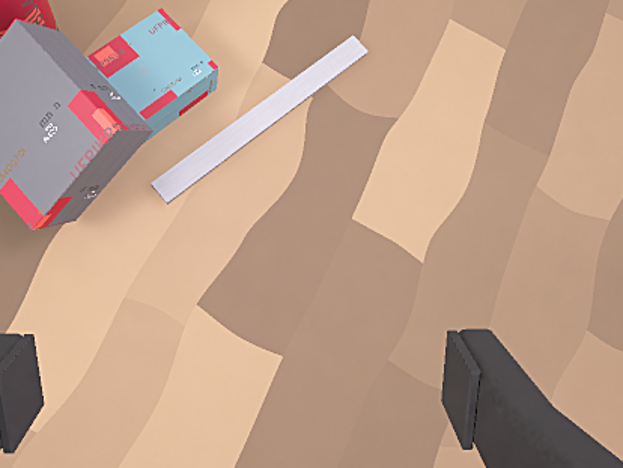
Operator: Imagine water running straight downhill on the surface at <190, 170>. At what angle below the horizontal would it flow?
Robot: about 1°
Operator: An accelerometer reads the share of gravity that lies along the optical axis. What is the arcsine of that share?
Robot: about 72°
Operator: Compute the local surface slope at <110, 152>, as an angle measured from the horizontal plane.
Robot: about 90°
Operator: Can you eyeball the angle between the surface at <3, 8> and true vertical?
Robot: about 0°
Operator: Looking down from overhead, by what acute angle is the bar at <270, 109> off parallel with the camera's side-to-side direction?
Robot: about 43°
